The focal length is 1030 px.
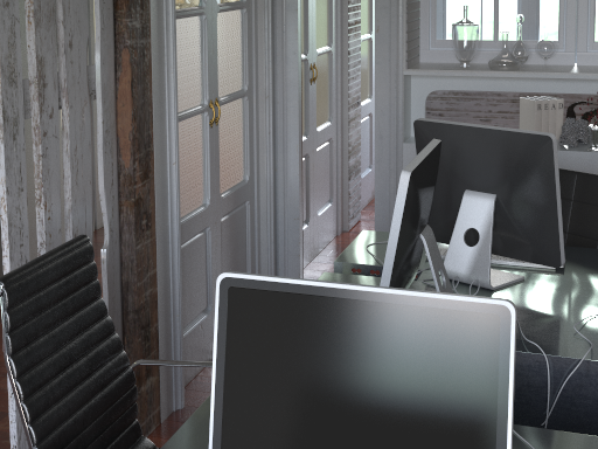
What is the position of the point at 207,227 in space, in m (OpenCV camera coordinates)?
(-0.39, 0.01, 4.46)

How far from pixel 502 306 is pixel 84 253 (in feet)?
4.46

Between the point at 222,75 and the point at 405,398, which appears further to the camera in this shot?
the point at 222,75

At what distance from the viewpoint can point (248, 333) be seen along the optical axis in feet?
5.73

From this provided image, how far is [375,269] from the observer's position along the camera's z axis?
3.47 meters

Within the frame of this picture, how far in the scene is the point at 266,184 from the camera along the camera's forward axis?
5041mm

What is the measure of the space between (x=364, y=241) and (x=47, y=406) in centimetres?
159

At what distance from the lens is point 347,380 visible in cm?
170

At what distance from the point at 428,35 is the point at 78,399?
312 cm

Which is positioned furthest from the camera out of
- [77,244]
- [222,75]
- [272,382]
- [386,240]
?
[222,75]

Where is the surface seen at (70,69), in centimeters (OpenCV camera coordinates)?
(-72, -48, 319)

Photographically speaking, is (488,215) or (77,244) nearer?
(77,244)

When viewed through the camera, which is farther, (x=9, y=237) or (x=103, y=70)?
(x=103, y=70)

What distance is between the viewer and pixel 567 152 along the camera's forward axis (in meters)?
4.74

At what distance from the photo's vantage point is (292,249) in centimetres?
524

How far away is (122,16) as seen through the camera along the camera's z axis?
3463 millimetres

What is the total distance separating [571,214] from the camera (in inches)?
158

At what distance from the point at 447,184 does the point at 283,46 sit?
6.19ft

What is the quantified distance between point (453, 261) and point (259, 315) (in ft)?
5.36

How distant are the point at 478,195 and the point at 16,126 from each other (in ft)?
4.63

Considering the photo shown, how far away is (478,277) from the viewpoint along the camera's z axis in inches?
127

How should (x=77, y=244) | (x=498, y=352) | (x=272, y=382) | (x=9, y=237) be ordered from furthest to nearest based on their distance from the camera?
(x=9, y=237) > (x=77, y=244) > (x=272, y=382) > (x=498, y=352)

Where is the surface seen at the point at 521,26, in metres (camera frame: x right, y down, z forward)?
(1.04, -0.93, 4.86)
